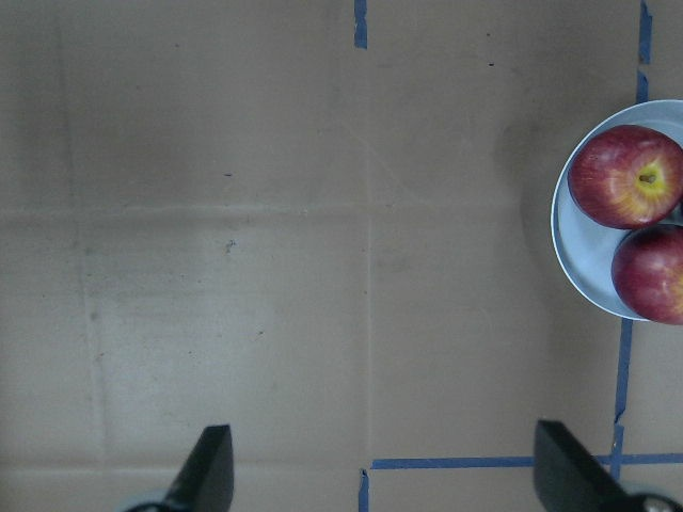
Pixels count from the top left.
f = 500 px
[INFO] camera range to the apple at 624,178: 35.4 cm.
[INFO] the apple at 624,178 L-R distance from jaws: Right: 18.8 cm.
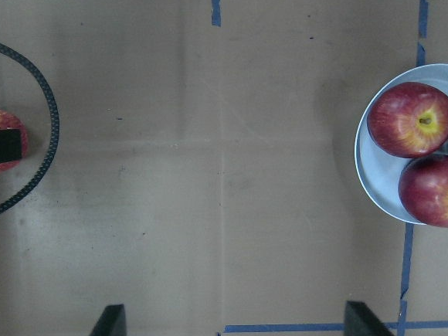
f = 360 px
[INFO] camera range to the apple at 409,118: 35.3 cm.
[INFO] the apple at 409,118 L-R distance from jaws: Right: 18.7 cm.
